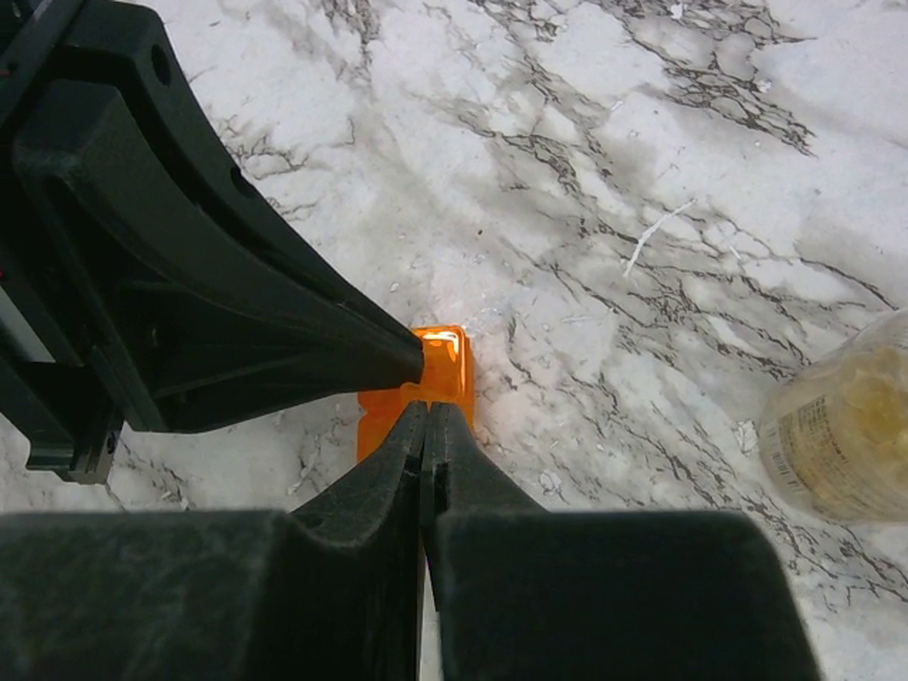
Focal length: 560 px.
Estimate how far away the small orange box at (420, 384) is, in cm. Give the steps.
True size ≈ 4.1 cm
Endpoints: (359, 403), (473, 369)
Size in pixels = √((473 − 359)² + (403 − 369)²) = 119 px
Depth = focal length × true size / size in pixels = 560 × 4.1 / 119 = 19.3 cm
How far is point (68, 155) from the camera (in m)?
0.09
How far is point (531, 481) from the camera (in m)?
0.20
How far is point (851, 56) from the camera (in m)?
0.22
